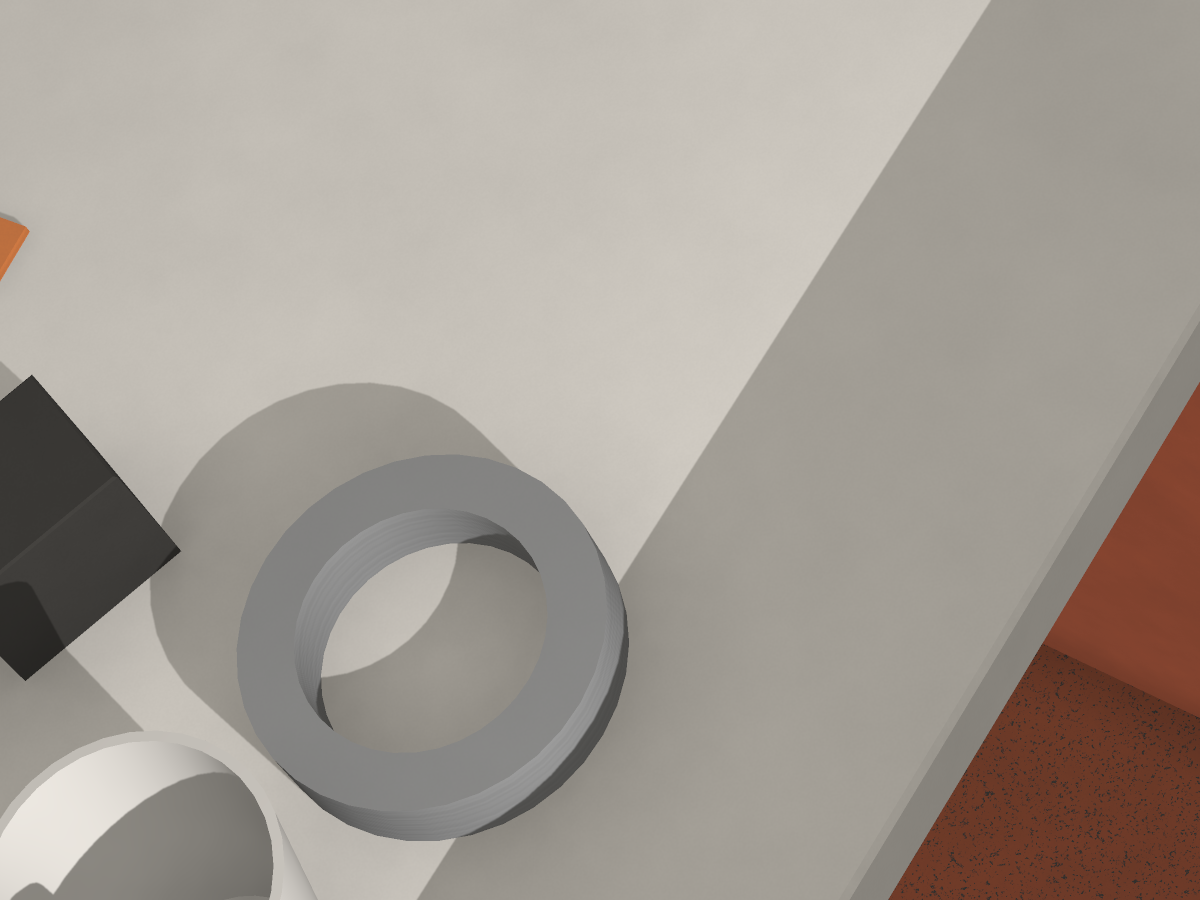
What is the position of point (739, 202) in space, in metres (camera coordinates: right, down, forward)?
(0.042, -0.075, 1.165)

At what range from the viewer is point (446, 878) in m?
1.092

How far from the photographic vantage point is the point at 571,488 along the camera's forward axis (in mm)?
1137

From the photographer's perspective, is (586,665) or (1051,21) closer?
(586,665)

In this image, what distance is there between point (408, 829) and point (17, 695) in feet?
0.462

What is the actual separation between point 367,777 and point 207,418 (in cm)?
15.1

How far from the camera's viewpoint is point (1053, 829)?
1968 millimetres

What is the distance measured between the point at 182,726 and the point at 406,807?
0.092 meters

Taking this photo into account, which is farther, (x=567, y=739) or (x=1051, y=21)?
(x=1051, y=21)

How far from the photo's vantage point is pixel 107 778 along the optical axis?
104.7cm

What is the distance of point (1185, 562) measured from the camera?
69.93 inches

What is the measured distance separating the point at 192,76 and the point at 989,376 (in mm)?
291

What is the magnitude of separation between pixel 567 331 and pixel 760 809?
17.0 centimetres

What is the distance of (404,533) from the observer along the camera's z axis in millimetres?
1131

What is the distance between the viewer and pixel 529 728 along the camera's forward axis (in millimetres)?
1079

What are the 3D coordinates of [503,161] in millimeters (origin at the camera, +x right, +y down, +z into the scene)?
(-30, -89, 1195)

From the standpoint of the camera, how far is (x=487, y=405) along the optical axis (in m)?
1.158

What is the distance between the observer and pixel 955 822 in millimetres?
1984

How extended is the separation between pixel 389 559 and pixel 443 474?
0.035 meters

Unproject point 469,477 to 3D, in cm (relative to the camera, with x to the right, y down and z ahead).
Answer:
(-3.8, 0.8, 112.0)
